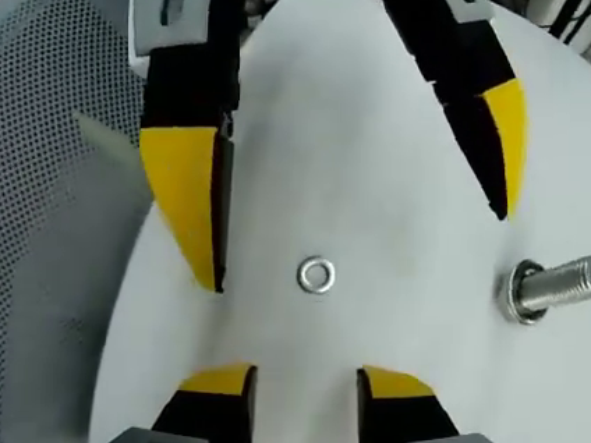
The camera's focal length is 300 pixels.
**Which side edge of the image, right or left, would the large bolt @ 533,289 reach if pushed sideways along the longest route out?
A. left
B. right**
A

**If the image were wrongly displayed as its mirror image, which way would one look from the small steel washer @ 317,289 to find the large bolt @ 533,289, left or right?
A. right
B. left**
B

